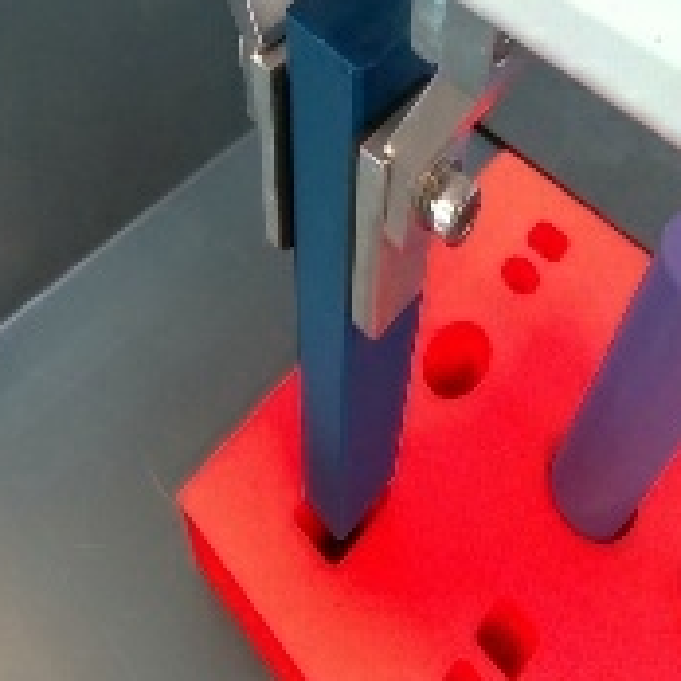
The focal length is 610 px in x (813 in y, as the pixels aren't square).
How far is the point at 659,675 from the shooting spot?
217 mm

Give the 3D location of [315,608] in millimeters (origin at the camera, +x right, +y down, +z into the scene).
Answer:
(-9, 74, 222)

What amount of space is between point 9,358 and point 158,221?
10.7cm

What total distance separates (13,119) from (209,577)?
0.203m

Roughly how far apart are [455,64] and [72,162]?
0.294 metres

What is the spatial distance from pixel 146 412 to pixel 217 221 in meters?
0.110

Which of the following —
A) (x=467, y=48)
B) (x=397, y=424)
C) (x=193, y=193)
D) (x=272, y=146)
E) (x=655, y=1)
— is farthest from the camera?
(x=193, y=193)

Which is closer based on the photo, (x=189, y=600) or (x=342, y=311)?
(x=342, y=311)

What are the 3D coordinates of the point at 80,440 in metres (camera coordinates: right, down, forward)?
(-0.133, 0.038, 0.306)

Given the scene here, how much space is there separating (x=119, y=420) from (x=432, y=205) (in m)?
0.237

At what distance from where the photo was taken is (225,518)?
0.237m

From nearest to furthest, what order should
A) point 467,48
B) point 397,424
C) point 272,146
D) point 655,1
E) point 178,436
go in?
point 655,1
point 467,48
point 272,146
point 397,424
point 178,436

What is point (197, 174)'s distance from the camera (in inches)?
15.78

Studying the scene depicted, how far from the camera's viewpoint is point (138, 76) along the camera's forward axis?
0.352 metres

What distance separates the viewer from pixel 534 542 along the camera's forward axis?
239 millimetres

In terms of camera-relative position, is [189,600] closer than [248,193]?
Yes

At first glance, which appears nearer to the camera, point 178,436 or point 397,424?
point 397,424

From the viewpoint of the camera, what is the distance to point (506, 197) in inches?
12.96

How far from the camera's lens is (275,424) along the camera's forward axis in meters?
0.258

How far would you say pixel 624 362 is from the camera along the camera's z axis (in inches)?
7.64

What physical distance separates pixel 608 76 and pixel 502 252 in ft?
0.803

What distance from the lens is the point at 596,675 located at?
0.216 meters

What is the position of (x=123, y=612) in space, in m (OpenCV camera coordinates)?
(-0.098, 0.092, 0.267)
